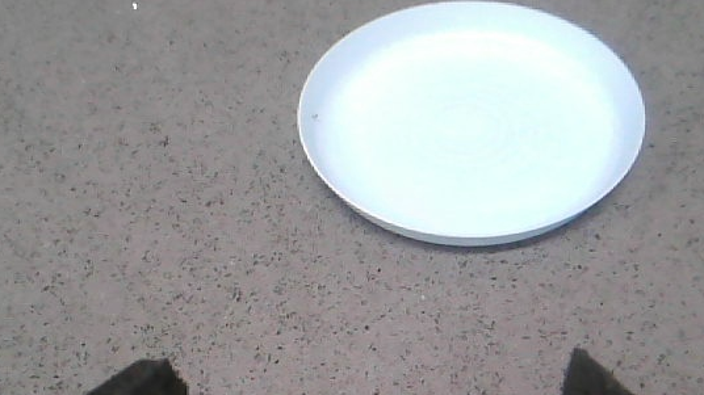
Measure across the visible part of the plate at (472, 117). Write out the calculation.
Actual size ≈ 18.2 cm
Edges: (297, 124), (644, 124)
Apparent size = 644 - 297 = 347 px
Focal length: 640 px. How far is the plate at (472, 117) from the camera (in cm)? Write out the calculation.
Distance = focal length × actual size / apparent size = 640 × 18.2 / 347 = 33.6 cm
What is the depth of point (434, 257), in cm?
31.7
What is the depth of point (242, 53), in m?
0.420
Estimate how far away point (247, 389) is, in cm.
28.2
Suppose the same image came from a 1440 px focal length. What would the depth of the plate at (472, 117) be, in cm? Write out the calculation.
Distance = focal length × actual size / apparent size = 1440 × 18.2 / 347 = 75.5 cm
